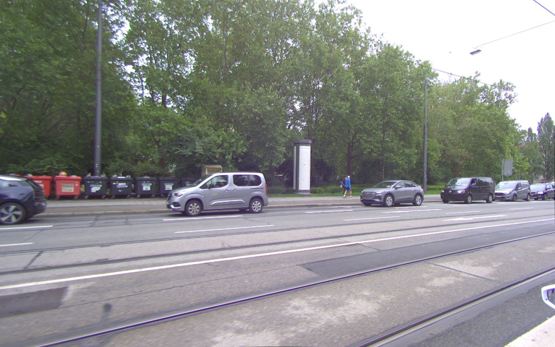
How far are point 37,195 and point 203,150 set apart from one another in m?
9.73

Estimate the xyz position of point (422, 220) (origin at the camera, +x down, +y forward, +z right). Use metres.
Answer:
(1.53, 10.18, 5.12)

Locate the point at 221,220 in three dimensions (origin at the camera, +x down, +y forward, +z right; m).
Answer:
(1.46, 9.62, -1.96)

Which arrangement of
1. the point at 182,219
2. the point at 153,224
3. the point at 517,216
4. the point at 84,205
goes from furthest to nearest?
the point at 84,205, the point at 517,216, the point at 182,219, the point at 153,224

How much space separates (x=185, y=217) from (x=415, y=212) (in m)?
9.74

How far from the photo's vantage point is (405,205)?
53.0 ft

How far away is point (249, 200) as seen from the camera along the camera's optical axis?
12.8 meters

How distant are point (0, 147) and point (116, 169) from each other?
881cm

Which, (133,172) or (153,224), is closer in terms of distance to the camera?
(153,224)

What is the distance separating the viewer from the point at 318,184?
3121cm

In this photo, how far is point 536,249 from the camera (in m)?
6.09

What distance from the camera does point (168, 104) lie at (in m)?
18.0

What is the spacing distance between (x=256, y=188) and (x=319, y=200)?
23.4 feet

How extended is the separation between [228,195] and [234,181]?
2.10 feet

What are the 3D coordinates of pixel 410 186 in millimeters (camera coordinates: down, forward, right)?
(666, 18113, 8295)

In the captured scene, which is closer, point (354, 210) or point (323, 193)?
point (354, 210)

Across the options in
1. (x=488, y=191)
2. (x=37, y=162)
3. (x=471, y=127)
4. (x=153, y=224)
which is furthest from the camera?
(x=471, y=127)

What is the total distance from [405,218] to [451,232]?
2707 millimetres

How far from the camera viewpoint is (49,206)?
9.98m

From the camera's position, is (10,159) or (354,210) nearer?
(354,210)

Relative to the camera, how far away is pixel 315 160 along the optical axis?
34.5 meters

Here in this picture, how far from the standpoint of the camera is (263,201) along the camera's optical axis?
13168 mm

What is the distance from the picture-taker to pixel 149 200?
15.8 m
